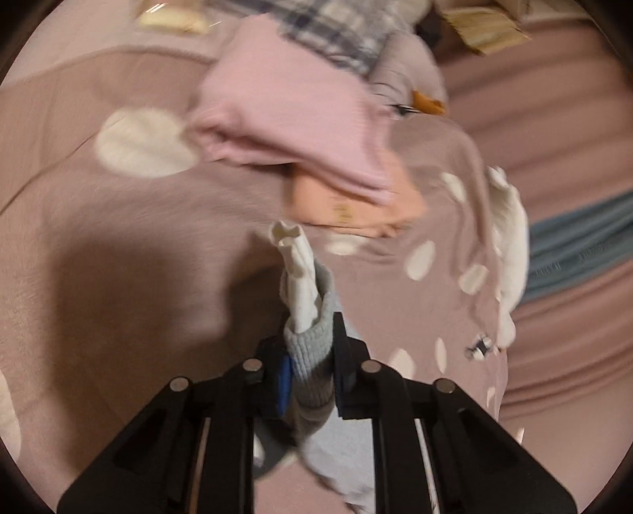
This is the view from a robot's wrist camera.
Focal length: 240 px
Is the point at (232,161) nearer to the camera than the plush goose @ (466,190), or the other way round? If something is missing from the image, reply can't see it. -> can't see it
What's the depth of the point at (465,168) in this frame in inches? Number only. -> 14.4
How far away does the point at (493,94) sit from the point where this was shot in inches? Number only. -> 29.8
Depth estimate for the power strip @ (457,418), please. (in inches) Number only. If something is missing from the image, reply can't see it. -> can't see it
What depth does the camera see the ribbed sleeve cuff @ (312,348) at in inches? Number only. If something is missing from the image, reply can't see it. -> 3.3
